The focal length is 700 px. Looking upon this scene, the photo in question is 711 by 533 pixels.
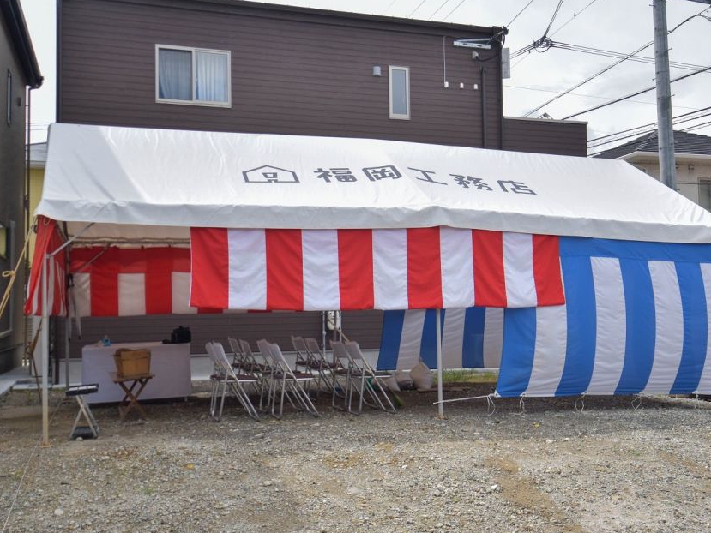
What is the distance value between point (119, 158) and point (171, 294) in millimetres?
3164

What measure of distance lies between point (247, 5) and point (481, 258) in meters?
7.58

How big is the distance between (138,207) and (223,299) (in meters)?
1.11

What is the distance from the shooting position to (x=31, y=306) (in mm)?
6337

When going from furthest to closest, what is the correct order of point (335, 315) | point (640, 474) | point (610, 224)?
point (335, 315), point (610, 224), point (640, 474)

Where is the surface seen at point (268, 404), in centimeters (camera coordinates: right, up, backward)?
(-97, -153, -781)

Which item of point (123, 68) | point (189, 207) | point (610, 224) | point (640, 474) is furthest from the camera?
point (123, 68)

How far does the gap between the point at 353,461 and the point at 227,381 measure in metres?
2.62

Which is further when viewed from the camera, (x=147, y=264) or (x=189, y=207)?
(x=147, y=264)

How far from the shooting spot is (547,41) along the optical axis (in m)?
14.6

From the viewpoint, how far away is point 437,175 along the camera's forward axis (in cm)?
792

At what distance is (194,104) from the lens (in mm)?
12119

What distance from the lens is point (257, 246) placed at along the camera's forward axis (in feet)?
21.8

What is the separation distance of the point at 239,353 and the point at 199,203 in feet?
9.17

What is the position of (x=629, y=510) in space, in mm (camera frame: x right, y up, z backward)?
(1764, -1569, -4490)

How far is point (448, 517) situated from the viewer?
14.2 feet

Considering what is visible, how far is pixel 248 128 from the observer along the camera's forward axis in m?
12.4

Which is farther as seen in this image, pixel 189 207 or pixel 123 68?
pixel 123 68

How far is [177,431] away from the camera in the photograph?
21.5 ft

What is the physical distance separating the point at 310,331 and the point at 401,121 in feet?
14.2

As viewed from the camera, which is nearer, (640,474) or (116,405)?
(640,474)

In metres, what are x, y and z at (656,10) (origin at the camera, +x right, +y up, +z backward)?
(4.28, 3.64, -9.92)

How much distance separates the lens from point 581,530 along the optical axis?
4173 millimetres
